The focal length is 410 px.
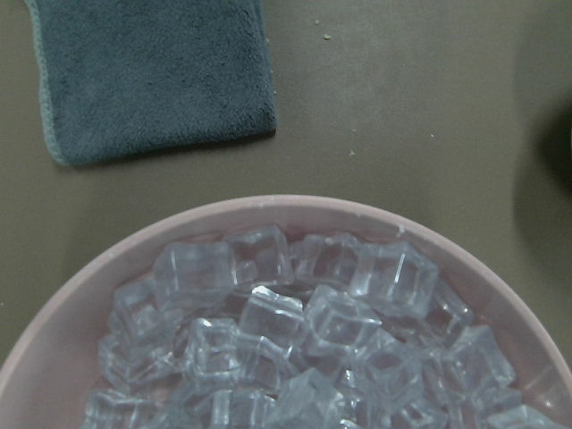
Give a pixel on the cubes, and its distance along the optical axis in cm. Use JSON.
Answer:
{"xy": [295, 340], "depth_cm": 17.3}

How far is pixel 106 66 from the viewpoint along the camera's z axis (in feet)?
0.74

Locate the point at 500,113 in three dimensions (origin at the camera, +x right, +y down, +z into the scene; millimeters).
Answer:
(123, -57, 238)

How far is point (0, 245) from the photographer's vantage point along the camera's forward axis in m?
0.23

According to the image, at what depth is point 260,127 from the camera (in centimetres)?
22.4

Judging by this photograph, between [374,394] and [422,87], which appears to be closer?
[374,394]

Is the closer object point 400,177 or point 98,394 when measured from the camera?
point 98,394

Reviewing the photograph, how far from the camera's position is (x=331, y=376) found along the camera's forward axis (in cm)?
17.3

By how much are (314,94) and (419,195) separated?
8.3 cm

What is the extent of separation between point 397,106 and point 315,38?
0.06m

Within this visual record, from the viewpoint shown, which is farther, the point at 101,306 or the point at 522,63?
the point at 522,63

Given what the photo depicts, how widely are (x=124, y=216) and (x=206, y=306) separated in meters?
0.09

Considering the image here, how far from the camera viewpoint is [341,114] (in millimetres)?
236

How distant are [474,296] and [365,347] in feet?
0.16

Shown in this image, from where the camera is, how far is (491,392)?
0.15m

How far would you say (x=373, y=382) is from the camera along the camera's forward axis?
170mm

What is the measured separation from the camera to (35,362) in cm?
13.6

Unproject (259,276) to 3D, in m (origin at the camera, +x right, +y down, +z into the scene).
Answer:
(-0.011, 0.026, 0.170)
